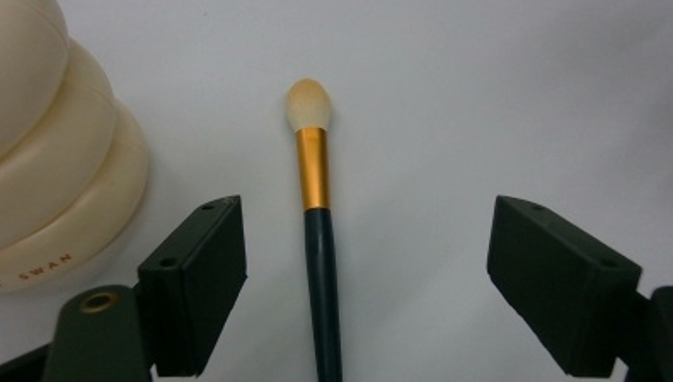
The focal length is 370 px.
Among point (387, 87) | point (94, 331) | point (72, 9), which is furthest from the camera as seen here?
point (72, 9)

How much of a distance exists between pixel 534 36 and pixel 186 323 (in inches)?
10.50

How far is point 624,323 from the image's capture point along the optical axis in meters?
0.068

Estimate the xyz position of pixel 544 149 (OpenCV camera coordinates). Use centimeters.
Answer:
(11.3, -2.3, 19.9)

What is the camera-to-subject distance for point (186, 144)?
196 mm

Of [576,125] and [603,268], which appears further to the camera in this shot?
[576,125]

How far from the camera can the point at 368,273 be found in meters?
0.165

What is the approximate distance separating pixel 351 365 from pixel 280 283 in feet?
0.147

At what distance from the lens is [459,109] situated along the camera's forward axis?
0.212 metres

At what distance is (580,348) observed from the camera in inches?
2.76

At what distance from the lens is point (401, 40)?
239 mm

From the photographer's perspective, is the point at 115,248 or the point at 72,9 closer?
the point at 115,248

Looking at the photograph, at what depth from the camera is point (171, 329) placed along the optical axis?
0.070 meters

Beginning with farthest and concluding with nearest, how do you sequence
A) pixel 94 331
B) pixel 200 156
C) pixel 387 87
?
pixel 387 87 → pixel 200 156 → pixel 94 331

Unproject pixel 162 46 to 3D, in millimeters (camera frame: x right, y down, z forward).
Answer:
(-109, -90, 232)

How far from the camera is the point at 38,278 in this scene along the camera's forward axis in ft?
0.468

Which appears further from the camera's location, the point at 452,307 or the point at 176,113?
the point at 176,113

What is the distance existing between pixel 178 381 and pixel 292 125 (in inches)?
4.93

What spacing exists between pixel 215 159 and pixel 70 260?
0.252ft

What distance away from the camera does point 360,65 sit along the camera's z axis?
227 millimetres

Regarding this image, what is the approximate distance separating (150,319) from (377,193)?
0.130 metres

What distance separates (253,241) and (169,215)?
1.70 inches

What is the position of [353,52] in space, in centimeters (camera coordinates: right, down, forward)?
(1.1, -8.7, 23.2)
